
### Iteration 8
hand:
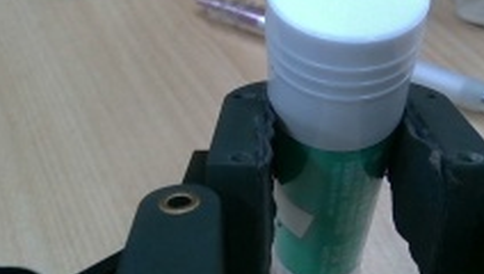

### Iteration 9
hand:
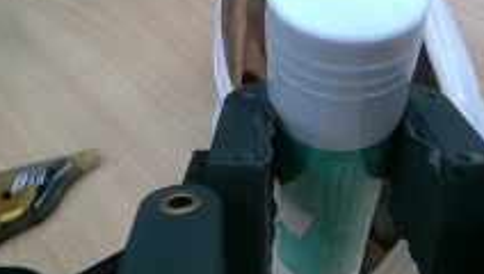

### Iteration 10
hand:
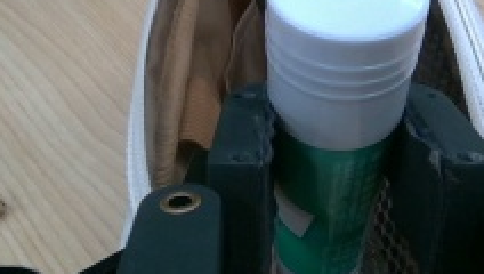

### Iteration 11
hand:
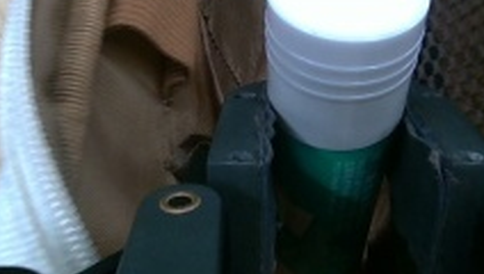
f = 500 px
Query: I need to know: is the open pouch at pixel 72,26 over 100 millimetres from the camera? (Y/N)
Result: N.
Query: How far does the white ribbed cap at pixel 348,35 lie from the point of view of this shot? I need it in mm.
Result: About 68 millimetres.
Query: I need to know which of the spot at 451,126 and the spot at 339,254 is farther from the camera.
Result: The spot at 339,254.
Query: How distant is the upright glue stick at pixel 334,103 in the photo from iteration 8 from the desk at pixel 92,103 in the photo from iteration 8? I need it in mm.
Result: About 154 millimetres.
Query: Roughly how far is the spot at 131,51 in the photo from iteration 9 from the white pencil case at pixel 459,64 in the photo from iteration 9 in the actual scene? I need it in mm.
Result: About 263 millimetres.
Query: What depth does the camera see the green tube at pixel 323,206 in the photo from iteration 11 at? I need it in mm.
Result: About 94 millimetres.
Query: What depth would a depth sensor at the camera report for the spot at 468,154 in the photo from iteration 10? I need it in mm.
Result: About 72 millimetres.
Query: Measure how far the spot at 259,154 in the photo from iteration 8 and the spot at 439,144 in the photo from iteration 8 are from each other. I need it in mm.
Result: About 28 millimetres.
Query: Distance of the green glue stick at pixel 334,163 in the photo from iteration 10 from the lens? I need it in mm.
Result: About 87 millimetres.
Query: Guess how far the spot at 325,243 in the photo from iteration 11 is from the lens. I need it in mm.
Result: About 102 millimetres.
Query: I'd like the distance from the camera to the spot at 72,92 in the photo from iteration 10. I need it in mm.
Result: About 281 millimetres.
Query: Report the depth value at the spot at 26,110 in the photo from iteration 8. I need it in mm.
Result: About 214 millimetres.
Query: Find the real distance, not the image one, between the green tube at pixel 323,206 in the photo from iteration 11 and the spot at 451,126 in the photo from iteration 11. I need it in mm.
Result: About 28 millimetres.
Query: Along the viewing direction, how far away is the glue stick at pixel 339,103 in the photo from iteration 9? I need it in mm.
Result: About 76 millimetres.
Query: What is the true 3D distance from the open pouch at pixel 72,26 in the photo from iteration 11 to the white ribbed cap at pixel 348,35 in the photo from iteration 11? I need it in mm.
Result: About 45 millimetres.
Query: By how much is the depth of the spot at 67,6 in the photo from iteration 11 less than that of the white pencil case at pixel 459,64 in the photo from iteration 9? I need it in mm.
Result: 102 millimetres.
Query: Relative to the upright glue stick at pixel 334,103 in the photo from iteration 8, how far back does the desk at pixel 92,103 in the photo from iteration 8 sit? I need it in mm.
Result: About 134 millimetres.
